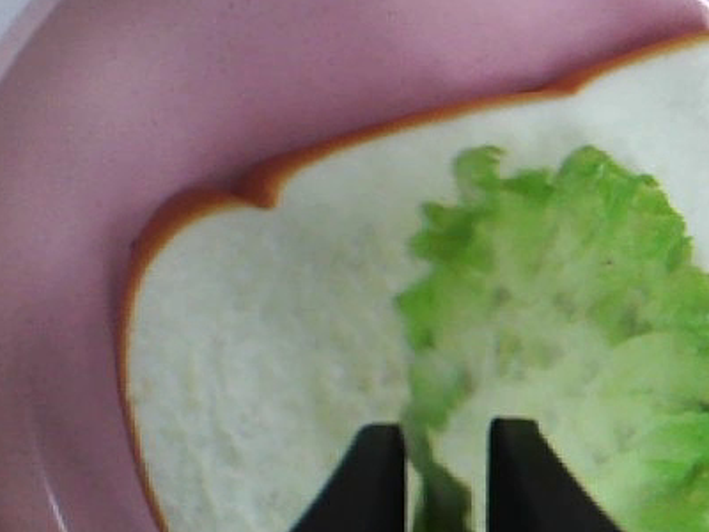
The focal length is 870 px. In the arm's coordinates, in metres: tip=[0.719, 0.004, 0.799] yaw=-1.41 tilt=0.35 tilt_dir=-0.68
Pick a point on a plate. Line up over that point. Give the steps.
Plate: pixel (36, 222)
Going straight down, the gripper lands at: (380, 403)
Offset right in the picture ≈ -0.057 m
Offset up in the picture ≈ 0.030 m
Picture right, in the arm's axes = (cos(yaw), sin(yaw)) = (cos(-1.41), sin(-1.41)) = (0.160, -0.987)
Picture up, in the arm's axes = (-sin(yaw), cos(yaw)) = (0.987, 0.160)
Move = offset right × picture right + offset up × picture up = -0.057 × (0.160, -0.987) + 0.030 × (0.987, 0.160) = (0.020, 0.061) m
Target = tip + move = (0.719, 0.004) + (0.020, 0.061) = (0.739, 0.065) m
Distance to move = √(0.020² + 0.061²) = 0.064 m
Lined up before moving (within 0.02 m)? 0.064 ≥ 0.02, so no
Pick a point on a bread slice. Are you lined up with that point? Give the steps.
Bread slice: pixel (266, 346)
Going straight down, the gripper lands at: (380, 403)
Offset right in the picture ≈ -0.020 m
Offset up in the picture ≈ 0.010 m
Picture right, in the arm's axes = (cos(yaw), sin(yaw)) = (cos(-1.41), sin(-1.41)) = (0.160, -0.987)
Picture up, in the arm's axes = (-sin(yaw), cos(yaw)) = (0.987, 0.160)
Move = offset right × picture right + offset up × picture up = -0.020 × (0.160, -0.987) + 0.010 × (0.987, 0.160) = (0.007, 0.021) m
Target = tip + move = (0.719, 0.004) + (0.007, 0.021) = (0.726, 0.025) m
Distance to move = √(0.007² + 0.021²) = 0.022 m
Lined up (within 0.02 m)? 0.022 ≥ 0.02, so no
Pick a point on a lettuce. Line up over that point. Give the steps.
Lettuce: pixel (585, 328)
Going straight down, the gripper lands at: (380, 403)
Offset right in the picture ≈ 0.038 m
Offset up in the picture ≈ 0.012 m
Picture right, in the arm's axes = (cos(yaw), sin(yaw)) = (cos(-1.41), sin(-1.41)) = (0.160, -0.987)
Picture up, in the arm's axes = (-sin(yaw), cos(yaw)) = (0.987, 0.160)
Move = offset right × picture right + offset up × picture up = 0.038 × (0.160, -0.987) + 0.012 × (0.987, 0.160) = (0.018, -0.036) m
Target = tip + move = (0.719, 0.004) + (0.018, -0.036) = (0.737, -0.032) m
Distance to move = √(0.018² + (-0.036)²) = 0.040 m
Lined up before moving (within 0.02 m)? 0.040 ≥ 0.02, so no
